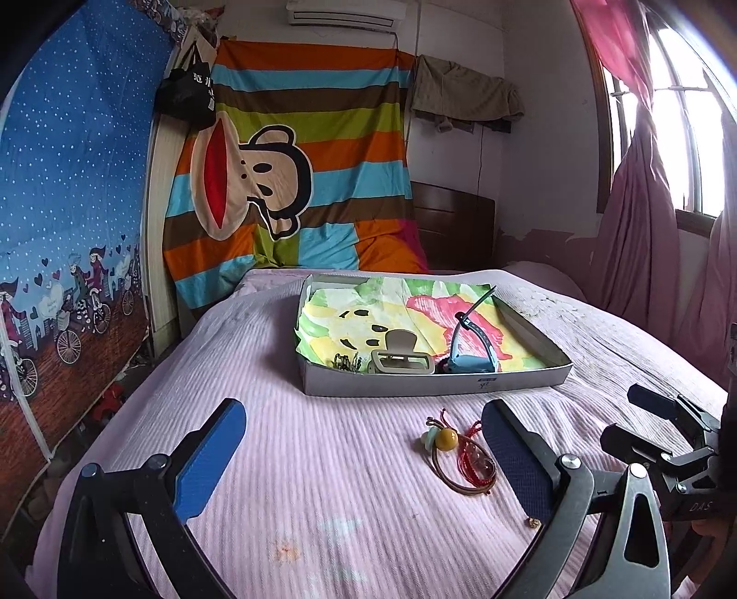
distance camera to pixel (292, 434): 18.7 centimetres
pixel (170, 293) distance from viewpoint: 117.1 centimetres
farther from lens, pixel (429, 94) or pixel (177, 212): pixel (429, 94)
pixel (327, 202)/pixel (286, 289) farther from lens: pixel (327, 202)
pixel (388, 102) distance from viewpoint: 135.4 centimetres
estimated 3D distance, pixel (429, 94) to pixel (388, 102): 28.4 centimetres
